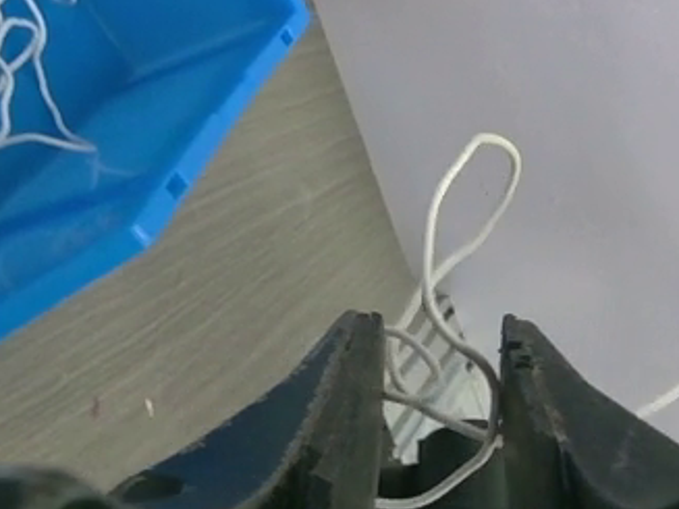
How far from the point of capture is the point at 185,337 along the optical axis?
1.553ft

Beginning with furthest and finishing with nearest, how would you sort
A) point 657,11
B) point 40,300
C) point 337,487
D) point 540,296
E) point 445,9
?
point 540,296, point 445,9, point 657,11, point 40,300, point 337,487

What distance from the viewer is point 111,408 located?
416mm

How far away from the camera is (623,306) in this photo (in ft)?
2.41

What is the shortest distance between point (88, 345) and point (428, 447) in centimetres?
19.8

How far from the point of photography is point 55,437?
15.14 inches

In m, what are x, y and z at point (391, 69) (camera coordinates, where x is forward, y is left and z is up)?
(0.750, -0.049, 0.171)

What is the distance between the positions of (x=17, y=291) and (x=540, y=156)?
527 millimetres

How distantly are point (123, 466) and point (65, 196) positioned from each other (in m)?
0.14

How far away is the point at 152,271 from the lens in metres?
0.46

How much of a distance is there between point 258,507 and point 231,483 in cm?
1.3

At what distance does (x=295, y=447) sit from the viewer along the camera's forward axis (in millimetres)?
86

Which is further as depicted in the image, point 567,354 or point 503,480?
point 567,354

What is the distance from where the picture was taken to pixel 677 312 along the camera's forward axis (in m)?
0.71

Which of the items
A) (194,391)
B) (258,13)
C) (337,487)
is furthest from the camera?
(194,391)

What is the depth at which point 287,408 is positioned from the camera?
0.10 metres

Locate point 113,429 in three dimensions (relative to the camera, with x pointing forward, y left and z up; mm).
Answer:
(414, 107, -84)

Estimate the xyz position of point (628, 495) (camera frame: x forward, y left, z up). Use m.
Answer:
(0.065, -0.024, -0.020)

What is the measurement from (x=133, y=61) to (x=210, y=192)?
0.09m

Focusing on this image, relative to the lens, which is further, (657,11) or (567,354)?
(567,354)

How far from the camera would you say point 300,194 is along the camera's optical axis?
0.61 metres

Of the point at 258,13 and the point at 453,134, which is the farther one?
the point at 453,134

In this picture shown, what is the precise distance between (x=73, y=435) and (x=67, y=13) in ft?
0.70
